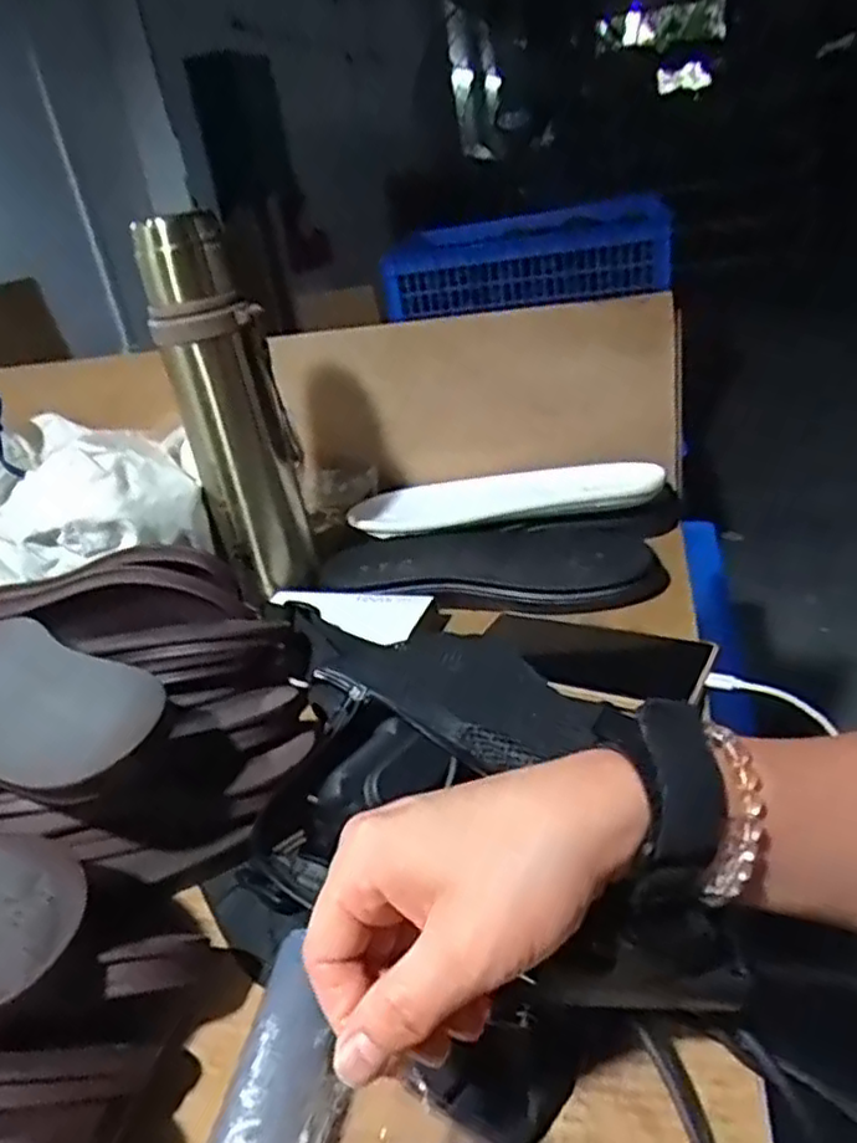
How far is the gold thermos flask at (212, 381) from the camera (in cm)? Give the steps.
Edges: (171, 215), (292, 589)
Real span ≈ 31.7 cm
Apparent span = √((292 - 171)² + (589 - 215)²) = 393 px
Focal length ≈ 790 px
Distance from the camera = focal length × real span / apparent span = 790 × 31.7 / 393 = 63.7 cm
